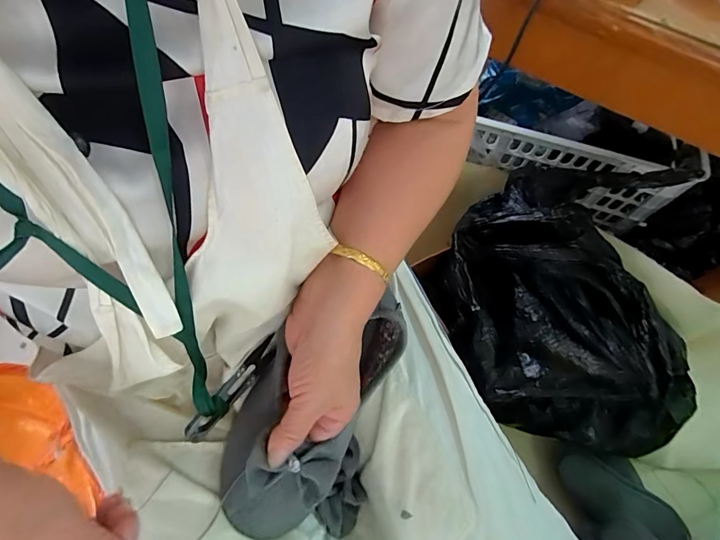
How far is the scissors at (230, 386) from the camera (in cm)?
35.1
